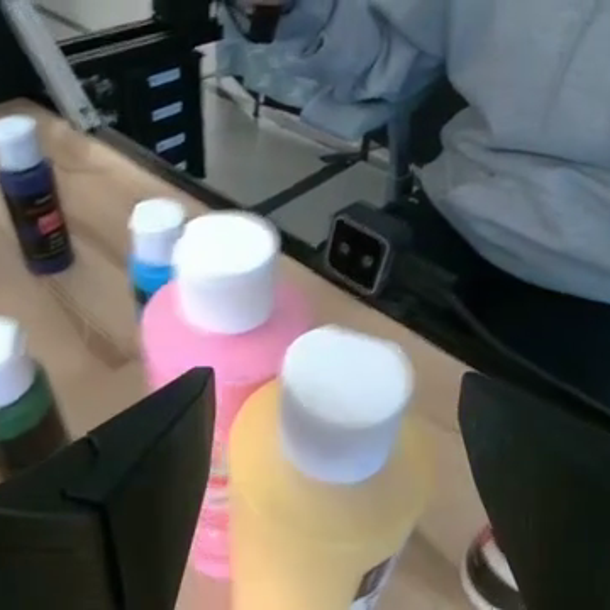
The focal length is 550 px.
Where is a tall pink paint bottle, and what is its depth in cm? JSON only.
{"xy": [227, 316], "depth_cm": 14.5}
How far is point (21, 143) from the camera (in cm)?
31.4
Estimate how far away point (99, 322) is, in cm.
34.2
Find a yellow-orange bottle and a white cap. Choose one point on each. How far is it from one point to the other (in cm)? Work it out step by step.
Yellow-orange bottle: pixel (329, 451), depth ≈ 11.1 cm
White cap: pixel (348, 375), depth ≈ 11.3 cm
Offset across the image ≈ 1.6 cm
Depth offset = 11.3 − 11.1 = 0.2 cm
Straight-line distance = √(offset across the image² + depth offset²) = √(1.6² + 0.2²) = 1.6 cm
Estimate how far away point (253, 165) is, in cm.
200.7
